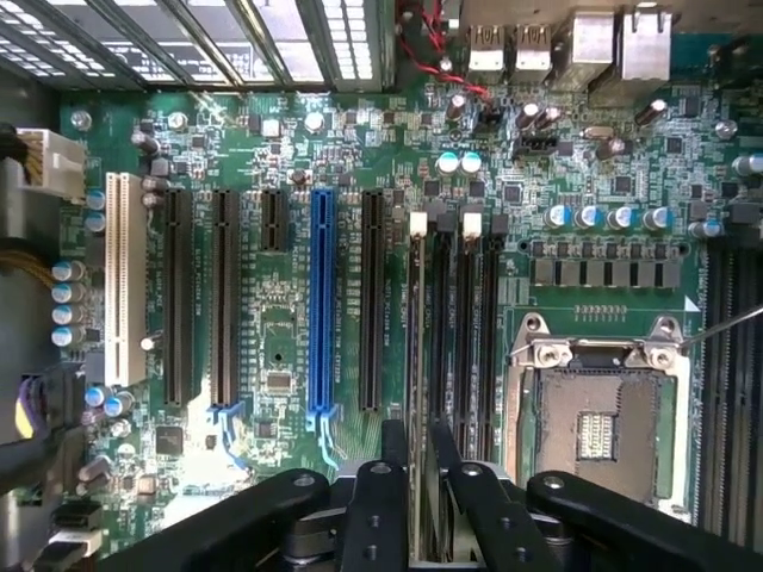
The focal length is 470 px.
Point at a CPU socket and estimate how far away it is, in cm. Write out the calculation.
Location: (595, 416)
Endpoints: (504, 413), (689, 417)
Size in the image = sqrt((689 - 504)**2 + (417 - 413)**2) = 185 px
Actual size ~ 7.8 cm
Depth = focal length * actual size / size in the image = 470 * 7.8 / 185 = 19.8 cm
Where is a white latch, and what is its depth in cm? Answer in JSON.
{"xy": [417, 222], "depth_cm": 18.0}
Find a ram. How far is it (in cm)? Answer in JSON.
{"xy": [415, 340], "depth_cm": 19.7}
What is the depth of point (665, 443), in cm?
19.6
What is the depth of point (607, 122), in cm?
19.4
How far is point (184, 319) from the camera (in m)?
0.196
